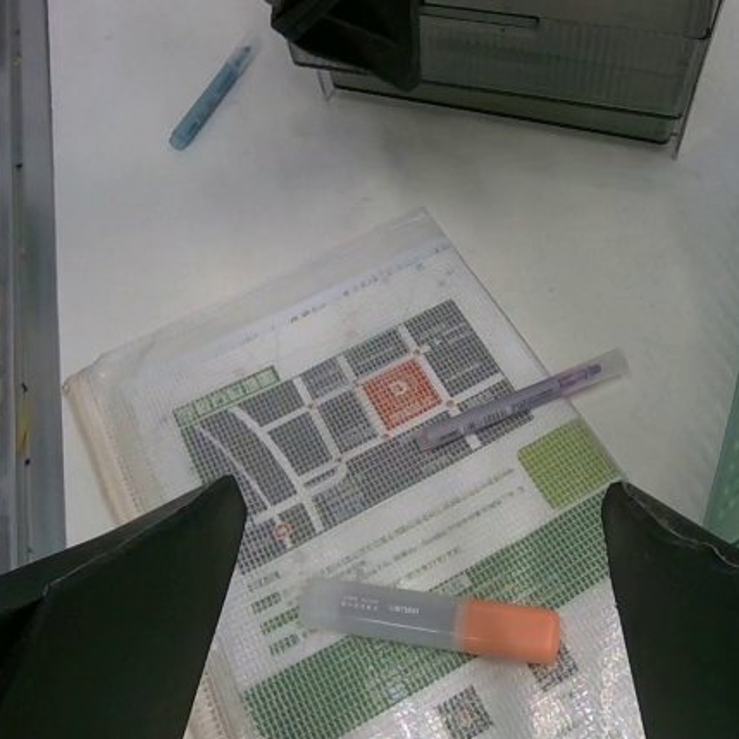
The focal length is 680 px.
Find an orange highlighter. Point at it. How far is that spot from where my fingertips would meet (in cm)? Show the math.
Where the fingertips would meet: pixel (421, 498), depth ≈ 14.9 cm
Orange highlighter: pixel (459, 624), depth ≈ 29.9 cm
Forward = object depth - fingertip depth = 29.9 - 14.9 = 15.0 cm
Right of the fingertips ≈ 1.0 cm
Down from the fingertips ≈ 7.2 cm
Straight-line distance = √(forward² + right² + down²) = √(15.0² + 1.0² + 7.2²) = 16.7 cm
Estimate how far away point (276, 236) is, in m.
0.429
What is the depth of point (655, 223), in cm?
41.8
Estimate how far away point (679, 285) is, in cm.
39.6
